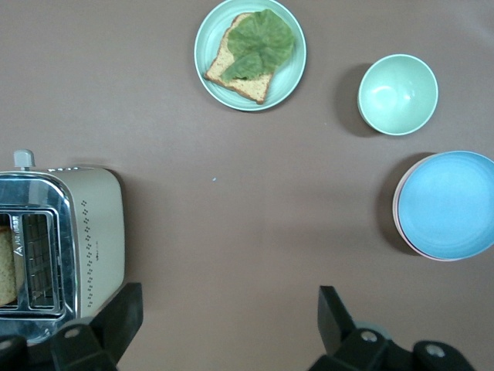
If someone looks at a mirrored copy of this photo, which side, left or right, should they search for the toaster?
Right.
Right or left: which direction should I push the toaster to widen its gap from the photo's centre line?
Left.
